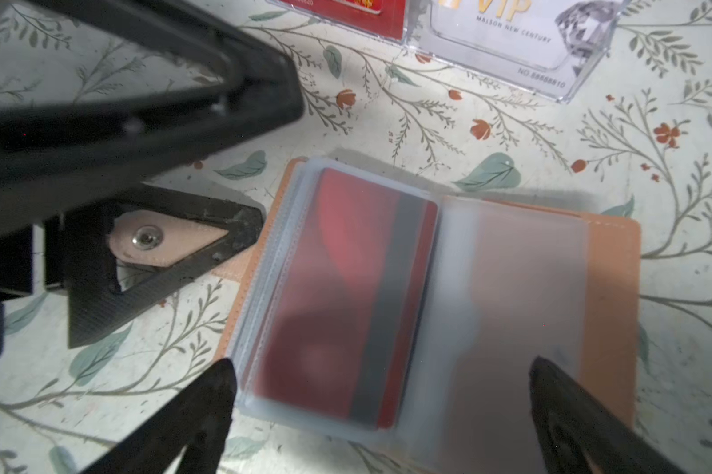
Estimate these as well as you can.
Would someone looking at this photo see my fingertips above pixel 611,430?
Yes.
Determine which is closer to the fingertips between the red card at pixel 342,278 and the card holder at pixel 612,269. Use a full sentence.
When the red card at pixel 342,278 and the card holder at pixel 612,269 are compared by distance to the fingertips, the closer is the red card.
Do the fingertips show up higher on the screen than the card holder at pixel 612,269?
No.
